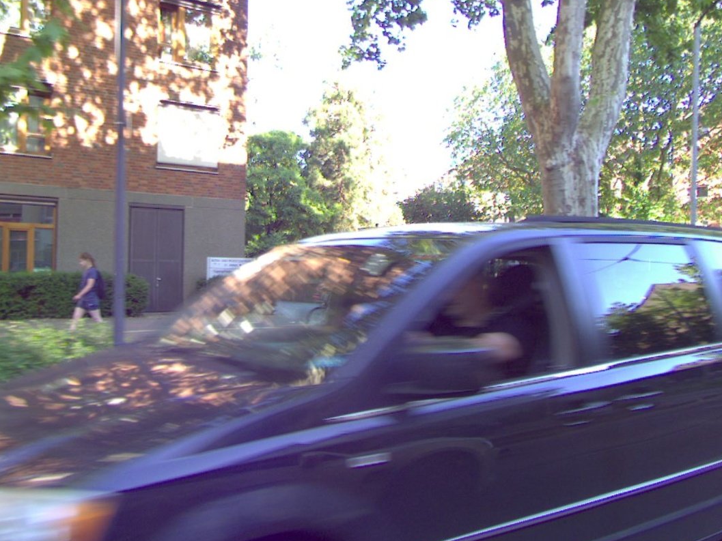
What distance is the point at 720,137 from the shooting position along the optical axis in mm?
58460

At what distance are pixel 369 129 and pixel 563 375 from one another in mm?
45855

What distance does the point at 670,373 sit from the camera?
10.2ft

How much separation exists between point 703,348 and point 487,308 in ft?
4.53

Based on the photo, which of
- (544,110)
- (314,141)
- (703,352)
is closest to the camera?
(703,352)

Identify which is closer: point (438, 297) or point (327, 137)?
point (438, 297)

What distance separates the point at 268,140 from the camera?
47302 millimetres

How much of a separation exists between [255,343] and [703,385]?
2.06m

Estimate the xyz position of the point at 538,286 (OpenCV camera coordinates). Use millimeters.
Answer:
(854, 72, 3451)

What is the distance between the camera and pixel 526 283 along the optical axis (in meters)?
2.88

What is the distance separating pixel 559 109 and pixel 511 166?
4724 centimetres

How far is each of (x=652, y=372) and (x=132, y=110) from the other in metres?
18.1

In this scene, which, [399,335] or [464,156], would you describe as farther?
[464,156]

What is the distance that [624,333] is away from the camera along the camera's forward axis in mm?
3122

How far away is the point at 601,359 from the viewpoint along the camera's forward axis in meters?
3.30

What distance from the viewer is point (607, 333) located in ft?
10.6

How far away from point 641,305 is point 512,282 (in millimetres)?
813

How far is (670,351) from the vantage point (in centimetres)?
317

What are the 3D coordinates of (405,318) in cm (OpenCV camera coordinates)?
(26, 28, 426)

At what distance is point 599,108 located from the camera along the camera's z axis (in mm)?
12538

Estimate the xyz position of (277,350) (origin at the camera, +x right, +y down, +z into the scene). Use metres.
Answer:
(-0.36, 0.33, 2.83)

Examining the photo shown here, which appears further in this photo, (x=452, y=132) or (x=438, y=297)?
(x=452, y=132)

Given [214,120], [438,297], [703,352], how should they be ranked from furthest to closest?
1. [214,120]
2. [438,297]
3. [703,352]
